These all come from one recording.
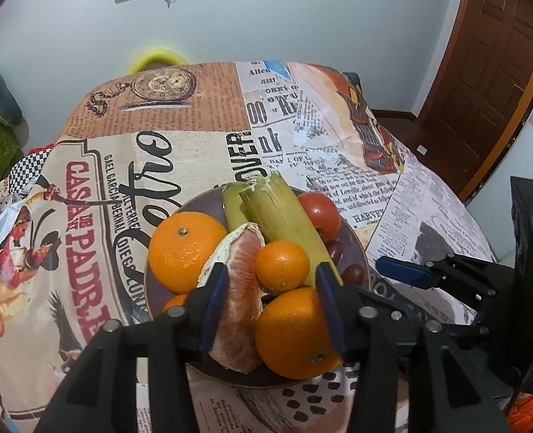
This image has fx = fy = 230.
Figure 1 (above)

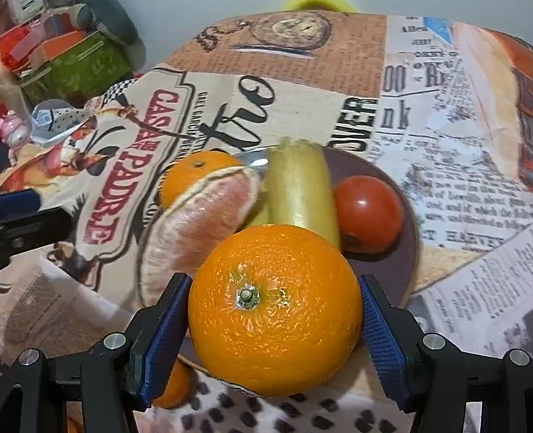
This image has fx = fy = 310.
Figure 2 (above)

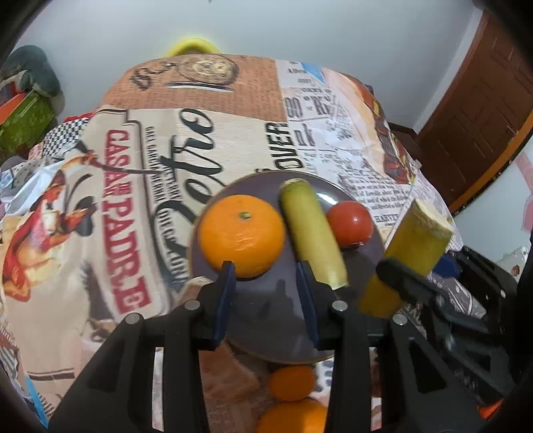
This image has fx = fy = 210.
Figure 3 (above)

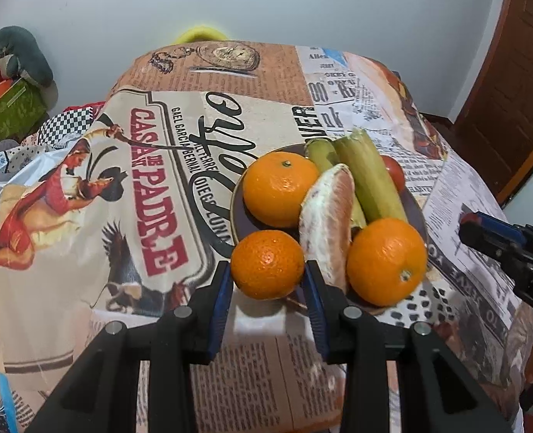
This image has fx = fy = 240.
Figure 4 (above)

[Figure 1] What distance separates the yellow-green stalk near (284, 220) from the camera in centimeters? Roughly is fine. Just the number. 16
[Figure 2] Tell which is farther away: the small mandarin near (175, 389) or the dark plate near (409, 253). dark plate
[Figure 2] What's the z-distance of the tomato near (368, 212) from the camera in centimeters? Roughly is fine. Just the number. 17
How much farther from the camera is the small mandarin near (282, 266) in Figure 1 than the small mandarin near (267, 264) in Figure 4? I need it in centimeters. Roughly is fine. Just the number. 3
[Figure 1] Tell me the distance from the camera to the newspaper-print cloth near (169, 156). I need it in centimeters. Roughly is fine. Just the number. 30
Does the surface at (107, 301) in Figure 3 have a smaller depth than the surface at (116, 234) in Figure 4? yep
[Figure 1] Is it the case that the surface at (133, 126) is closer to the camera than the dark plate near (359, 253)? nope
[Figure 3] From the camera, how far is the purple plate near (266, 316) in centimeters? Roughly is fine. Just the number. 16
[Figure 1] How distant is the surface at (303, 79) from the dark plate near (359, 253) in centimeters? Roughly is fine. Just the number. 38
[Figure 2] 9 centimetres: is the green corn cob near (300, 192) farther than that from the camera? yep
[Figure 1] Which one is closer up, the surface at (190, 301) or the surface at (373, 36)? surface at (190, 301)
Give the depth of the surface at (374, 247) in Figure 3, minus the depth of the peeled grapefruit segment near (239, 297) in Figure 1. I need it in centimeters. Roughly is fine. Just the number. 6
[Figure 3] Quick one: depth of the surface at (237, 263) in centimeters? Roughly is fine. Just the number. 14
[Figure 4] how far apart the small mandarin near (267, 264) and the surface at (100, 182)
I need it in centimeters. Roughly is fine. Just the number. 21
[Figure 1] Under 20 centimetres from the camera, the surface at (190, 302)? yep
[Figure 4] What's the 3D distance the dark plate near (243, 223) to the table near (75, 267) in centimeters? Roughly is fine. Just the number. 16
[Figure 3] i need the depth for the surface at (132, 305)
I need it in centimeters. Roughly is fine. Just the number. 14
